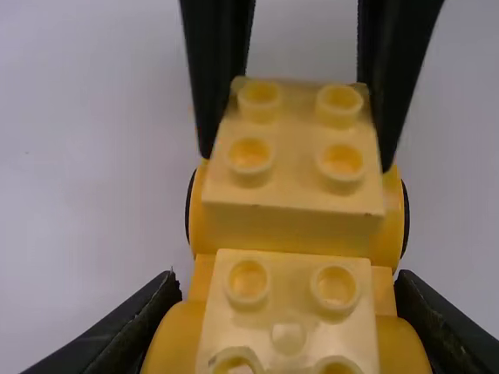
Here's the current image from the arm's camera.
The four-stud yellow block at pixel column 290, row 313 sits 1.2 inches from the gripper's fingertips.
